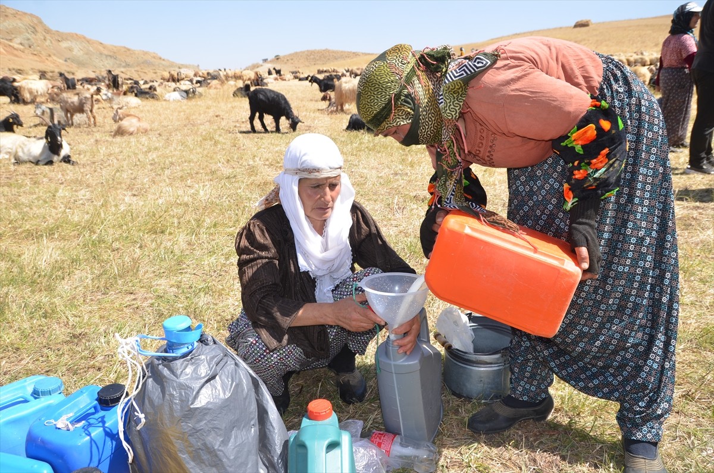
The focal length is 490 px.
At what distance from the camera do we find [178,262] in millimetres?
3828

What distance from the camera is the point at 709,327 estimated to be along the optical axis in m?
2.69

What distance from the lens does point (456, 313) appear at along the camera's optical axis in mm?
2268

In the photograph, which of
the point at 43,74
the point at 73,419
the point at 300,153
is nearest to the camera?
the point at 73,419

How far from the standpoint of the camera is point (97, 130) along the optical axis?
11664 millimetres

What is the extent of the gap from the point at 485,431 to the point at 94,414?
60.0 inches

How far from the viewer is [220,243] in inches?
163

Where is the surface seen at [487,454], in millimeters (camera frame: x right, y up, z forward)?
(533, -896, 2016)

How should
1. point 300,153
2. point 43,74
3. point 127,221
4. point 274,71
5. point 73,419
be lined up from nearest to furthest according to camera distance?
point 73,419, point 300,153, point 127,221, point 43,74, point 274,71

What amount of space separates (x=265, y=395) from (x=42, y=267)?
2.84m

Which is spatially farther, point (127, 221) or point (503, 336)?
point (127, 221)

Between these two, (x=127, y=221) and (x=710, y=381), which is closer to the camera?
(x=710, y=381)

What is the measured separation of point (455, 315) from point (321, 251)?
0.69 meters

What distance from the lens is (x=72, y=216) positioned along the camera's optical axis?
4.76m

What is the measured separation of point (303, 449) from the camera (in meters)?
1.56

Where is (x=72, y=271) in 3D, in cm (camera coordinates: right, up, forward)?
(-211, -26, 365)

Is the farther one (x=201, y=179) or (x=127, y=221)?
(x=201, y=179)

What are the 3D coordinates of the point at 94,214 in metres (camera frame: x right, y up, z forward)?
(-2.55, 0.21, 4.76)

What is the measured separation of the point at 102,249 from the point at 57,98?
52.9 ft

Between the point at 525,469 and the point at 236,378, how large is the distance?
1198mm

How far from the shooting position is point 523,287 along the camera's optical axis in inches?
59.3

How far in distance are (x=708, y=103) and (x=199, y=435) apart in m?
5.58

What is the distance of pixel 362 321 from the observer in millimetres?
1897
